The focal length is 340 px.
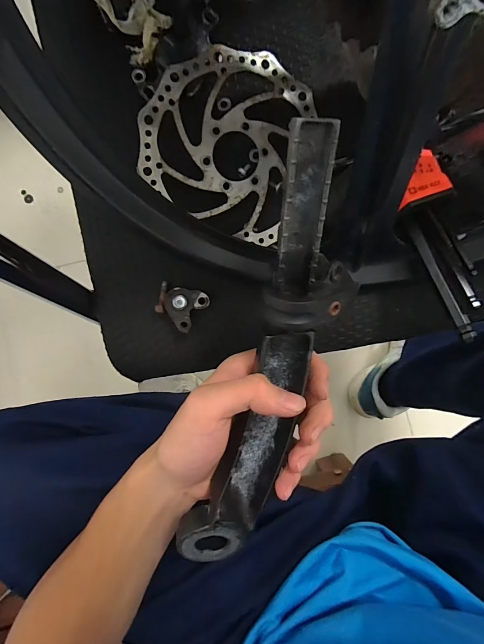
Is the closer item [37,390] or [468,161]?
[468,161]

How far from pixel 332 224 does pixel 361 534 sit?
0.306 metres

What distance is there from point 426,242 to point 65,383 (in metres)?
0.787

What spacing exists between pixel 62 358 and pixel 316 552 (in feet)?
2.256

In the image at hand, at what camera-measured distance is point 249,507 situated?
0.222 m

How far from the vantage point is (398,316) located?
29.9cm

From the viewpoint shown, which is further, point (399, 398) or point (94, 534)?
point (399, 398)

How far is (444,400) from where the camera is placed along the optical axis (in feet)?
1.554

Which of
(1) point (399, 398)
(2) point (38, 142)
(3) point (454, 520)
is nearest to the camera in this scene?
(2) point (38, 142)

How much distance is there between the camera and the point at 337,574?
32.6 centimetres

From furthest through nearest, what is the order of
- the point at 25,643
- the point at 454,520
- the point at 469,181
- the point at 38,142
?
the point at 454,520, the point at 469,181, the point at 25,643, the point at 38,142

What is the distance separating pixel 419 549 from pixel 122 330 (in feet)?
1.177

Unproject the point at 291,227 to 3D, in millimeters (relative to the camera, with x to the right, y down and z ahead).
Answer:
(27, -52, 187)

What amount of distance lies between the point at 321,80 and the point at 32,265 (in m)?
0.275

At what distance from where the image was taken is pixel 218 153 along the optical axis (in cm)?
27.5

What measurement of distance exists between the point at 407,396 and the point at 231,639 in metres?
0.405

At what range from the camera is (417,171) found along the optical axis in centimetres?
26.2

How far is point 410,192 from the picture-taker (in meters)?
0.257

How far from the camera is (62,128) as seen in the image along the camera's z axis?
18.2 centimetres

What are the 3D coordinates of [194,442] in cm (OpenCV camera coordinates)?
(-2.6, 6.6, 18.5)

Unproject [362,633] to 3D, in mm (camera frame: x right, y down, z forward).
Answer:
(99, 256, 277)

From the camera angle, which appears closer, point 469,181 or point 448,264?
point 448,264

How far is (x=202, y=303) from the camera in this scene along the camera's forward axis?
0.289 m
